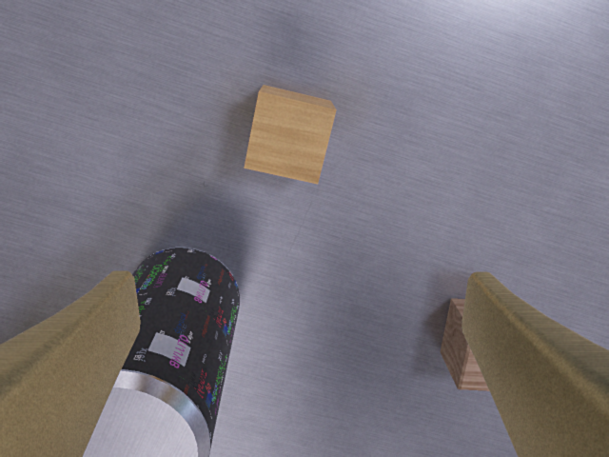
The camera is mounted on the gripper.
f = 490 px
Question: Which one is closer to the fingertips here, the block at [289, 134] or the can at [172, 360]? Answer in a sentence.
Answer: The can is nearest.

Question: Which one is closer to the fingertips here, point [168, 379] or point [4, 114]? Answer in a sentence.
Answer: Point [168, 379] is nearest.

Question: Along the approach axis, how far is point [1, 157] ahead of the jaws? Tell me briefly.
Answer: 16.3cm or so.

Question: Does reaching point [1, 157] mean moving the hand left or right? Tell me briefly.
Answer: Left!

